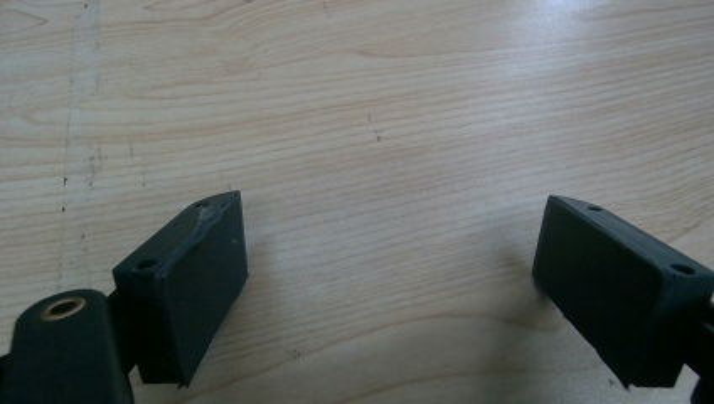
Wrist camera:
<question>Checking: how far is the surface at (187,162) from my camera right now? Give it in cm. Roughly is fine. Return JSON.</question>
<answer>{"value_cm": 12}</answer>
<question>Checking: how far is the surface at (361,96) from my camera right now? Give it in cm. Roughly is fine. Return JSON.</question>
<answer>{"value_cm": 13}</answer>
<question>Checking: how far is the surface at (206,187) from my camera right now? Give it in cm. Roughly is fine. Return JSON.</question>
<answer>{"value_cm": 11}</answer>
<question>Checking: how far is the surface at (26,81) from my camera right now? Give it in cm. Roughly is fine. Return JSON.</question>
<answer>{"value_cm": 13}</answer>
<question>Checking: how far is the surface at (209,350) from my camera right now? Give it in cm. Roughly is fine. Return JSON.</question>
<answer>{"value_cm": 9}</answer>
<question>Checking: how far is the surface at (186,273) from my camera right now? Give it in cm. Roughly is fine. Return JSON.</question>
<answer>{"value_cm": 6}</answer>
